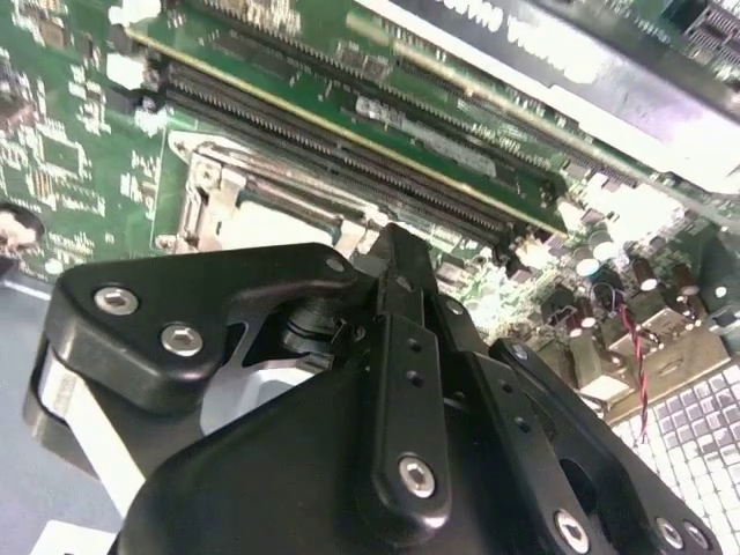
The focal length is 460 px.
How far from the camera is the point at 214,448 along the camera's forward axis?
6.3 centimetres

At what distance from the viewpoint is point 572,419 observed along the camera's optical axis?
0.10 meters

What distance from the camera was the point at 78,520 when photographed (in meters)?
0.19

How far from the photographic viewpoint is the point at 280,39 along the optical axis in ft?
0.47

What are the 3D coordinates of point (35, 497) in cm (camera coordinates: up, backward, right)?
(-9.2, -18.6, -13.7)

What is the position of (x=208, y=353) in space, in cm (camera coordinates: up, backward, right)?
(-1.3, -7.3, -2.5)

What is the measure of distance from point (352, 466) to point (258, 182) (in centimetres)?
13.0

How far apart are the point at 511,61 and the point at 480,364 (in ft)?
0.19

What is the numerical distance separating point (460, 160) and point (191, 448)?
110 millimetres

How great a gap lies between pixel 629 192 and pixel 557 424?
0.334 feet

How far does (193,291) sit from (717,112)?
0.10 m

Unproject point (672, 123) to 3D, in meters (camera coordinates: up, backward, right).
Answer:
(0.025, -0.076, 0.051)

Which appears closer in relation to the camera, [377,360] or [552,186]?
[377,360]

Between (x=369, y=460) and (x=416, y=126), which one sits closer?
(x=369, y=460)

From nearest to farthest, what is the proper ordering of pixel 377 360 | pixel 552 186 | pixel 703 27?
1. pixel 377 360
2. pixel 703 27
3. pixel 552 186

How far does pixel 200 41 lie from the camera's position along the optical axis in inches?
4.85

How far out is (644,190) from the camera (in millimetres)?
162

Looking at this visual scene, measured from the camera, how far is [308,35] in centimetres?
14.0

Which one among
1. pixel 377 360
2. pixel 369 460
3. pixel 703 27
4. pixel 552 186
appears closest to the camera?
pixel 369 460

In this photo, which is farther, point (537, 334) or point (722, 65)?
point (537, 334)

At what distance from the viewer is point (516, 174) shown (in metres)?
0.15

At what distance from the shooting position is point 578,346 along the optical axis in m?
0.21

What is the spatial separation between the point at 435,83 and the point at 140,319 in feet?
0.38
